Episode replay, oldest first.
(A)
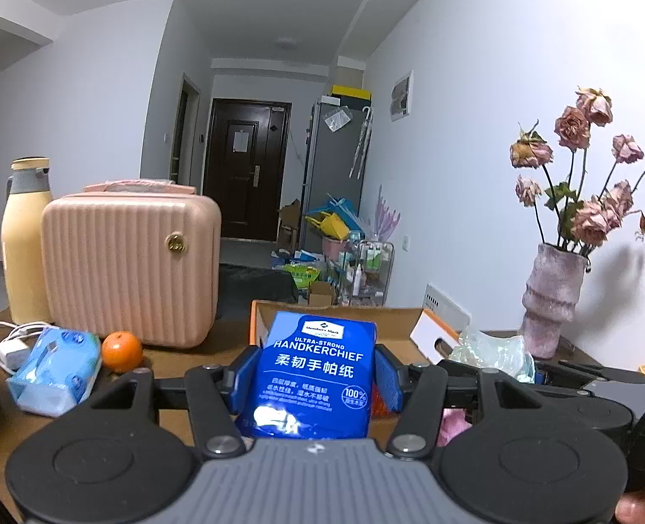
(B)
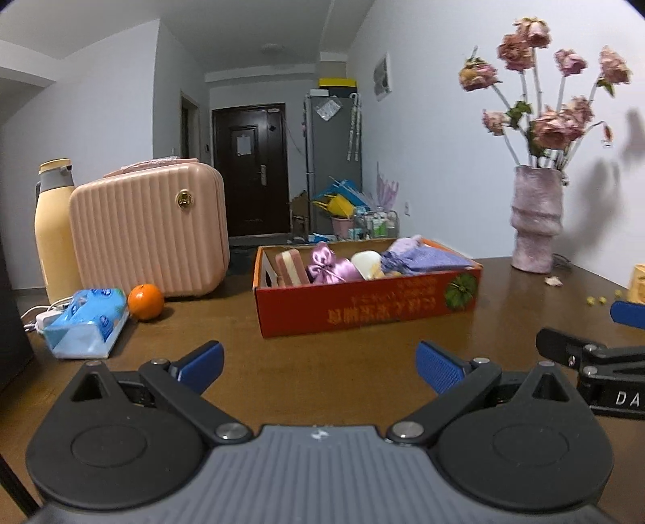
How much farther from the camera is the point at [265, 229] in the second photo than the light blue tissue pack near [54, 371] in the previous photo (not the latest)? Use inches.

181.0 inches

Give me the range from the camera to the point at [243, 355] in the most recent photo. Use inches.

13.7 inches

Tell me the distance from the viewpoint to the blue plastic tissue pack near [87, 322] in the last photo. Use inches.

11.8 inches

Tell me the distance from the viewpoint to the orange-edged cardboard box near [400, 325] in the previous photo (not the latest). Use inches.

23.8 inches

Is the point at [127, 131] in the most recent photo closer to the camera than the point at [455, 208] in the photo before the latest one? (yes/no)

no

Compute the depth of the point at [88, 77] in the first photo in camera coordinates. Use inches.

75.5 inches

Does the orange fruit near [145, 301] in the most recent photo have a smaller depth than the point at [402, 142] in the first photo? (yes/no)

yes

